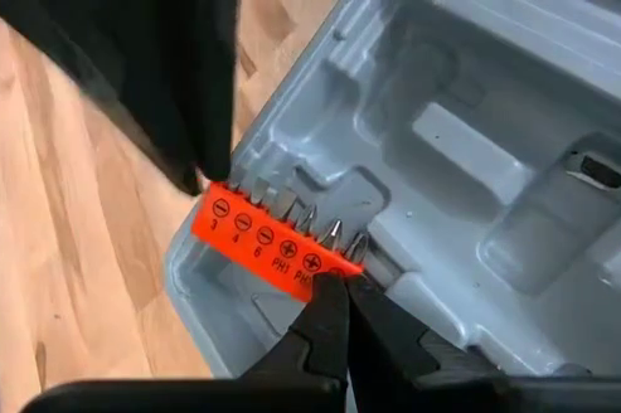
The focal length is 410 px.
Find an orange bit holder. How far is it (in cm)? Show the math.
Pixel: (281, 256)
Edge pixels: (258, 275), (288, 225)
Size in the image = √((288 − 258)² + (275 − 225)²) = 58 px
True size ≈ 1.6 cm
Distance = focal length × true size ÷ size in the image = 410 × 1.6 ÷ 58 = 11.3 cm
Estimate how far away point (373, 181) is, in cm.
10.8
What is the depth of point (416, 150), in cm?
10.3
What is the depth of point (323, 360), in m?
0.062
